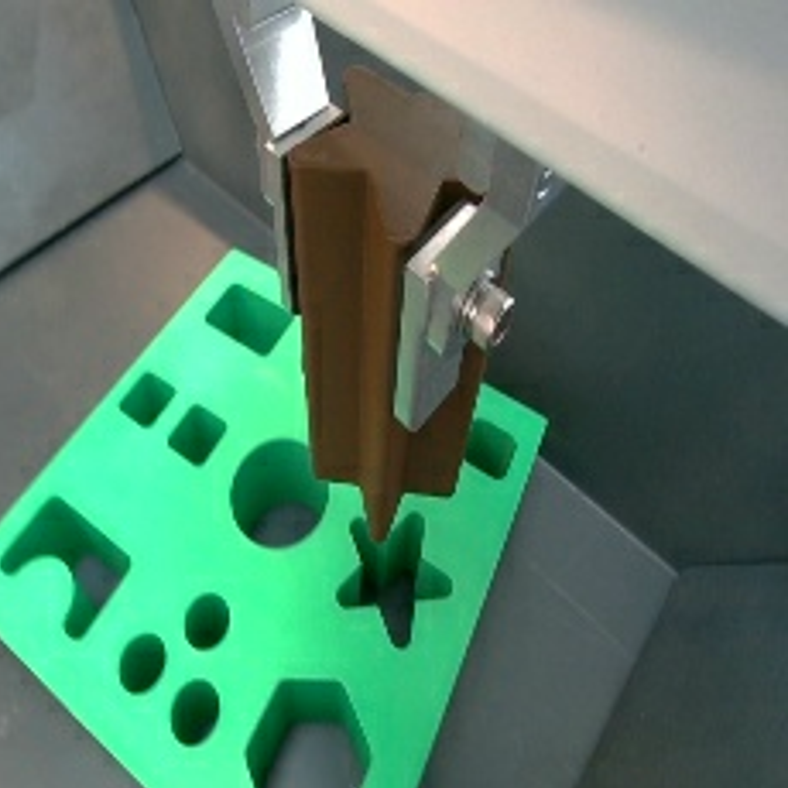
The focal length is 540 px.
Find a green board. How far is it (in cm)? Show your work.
Position in the image: (142, 577)
Endpoints: (50, 462), (453, 682)
Size in pixels = sqrt((453 - 50)^2 + (682 - 462)^2) = 459 px
Real size ≈ 23.1 cm
Distance = focal length * real size / size in pixels = 540 * 23.1 / 459 = 27.2 cm
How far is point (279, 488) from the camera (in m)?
0.330
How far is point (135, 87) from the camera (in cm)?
49.8
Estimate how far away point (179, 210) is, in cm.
48.4
